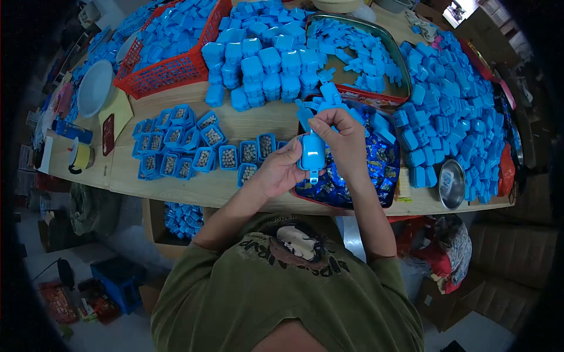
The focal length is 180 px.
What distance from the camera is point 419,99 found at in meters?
0.39

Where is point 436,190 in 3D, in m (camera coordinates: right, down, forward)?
(0.471, 0.031, 0.431)

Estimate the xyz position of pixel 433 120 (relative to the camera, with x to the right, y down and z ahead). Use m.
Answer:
(0.483, -0.202, 0.428)

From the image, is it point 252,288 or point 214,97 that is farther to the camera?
point 214,97

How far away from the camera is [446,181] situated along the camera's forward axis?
1.435 ft

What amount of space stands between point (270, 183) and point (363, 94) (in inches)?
13.92

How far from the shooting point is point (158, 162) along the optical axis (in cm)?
38.2

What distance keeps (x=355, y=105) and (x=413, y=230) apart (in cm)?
101.6

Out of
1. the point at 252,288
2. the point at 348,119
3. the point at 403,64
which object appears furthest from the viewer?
the point at 403,64

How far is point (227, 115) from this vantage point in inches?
17.93

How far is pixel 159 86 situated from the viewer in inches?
16.88

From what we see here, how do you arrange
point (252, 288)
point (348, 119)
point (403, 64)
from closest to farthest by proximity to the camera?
point (252, 288) → point (348, 119) → point (403, 64)

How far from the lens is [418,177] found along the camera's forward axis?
0.41 meters

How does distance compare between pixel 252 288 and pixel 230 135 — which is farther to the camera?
pixel 230 135

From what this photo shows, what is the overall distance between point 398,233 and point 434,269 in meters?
0.46

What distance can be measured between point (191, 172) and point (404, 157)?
0.58m

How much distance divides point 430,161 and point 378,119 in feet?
0.71

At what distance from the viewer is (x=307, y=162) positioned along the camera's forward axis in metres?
0.29

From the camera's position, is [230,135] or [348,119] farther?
[230,135]

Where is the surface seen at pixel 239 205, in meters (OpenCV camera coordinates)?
(-0.088, 0.044, 0.316)

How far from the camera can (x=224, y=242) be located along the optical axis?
1.093 ft

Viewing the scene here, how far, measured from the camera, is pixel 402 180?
42.6 centimetres

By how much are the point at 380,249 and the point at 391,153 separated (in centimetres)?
24.0
